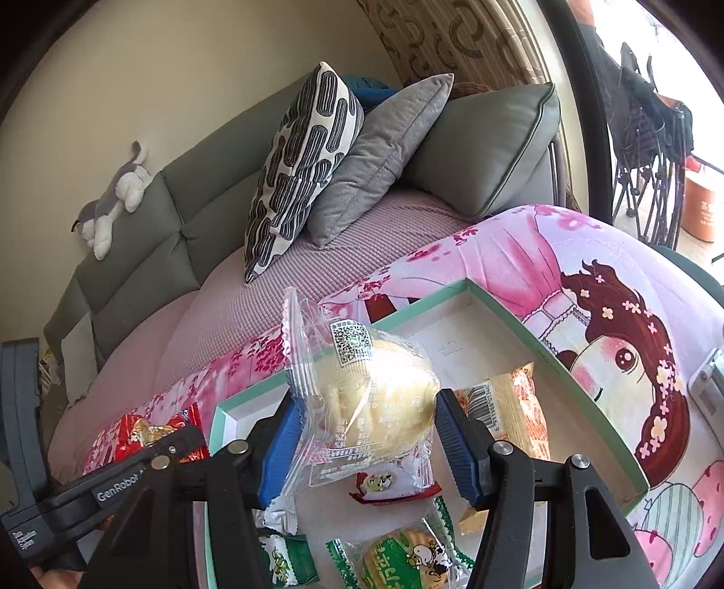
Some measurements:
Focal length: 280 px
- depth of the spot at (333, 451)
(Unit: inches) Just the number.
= 4.3
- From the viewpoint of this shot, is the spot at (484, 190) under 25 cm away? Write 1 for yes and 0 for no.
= 0
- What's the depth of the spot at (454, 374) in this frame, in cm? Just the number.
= 21.2
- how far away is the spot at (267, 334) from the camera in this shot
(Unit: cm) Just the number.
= 36.9
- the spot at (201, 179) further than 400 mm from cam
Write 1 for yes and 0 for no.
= 1
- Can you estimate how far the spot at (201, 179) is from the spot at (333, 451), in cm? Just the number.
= 110.6
